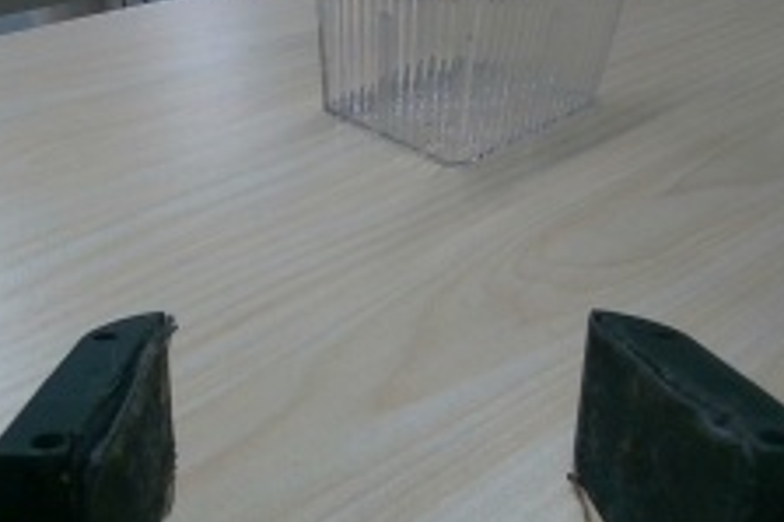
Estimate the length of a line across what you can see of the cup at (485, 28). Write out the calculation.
Actual span: about 12.0 cm
Endpoints: (320, 28), (614, 28)
Apparent span = 614 - 320 = 294 px
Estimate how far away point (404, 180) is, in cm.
28.9
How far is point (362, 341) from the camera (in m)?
0.21
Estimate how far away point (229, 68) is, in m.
0.38
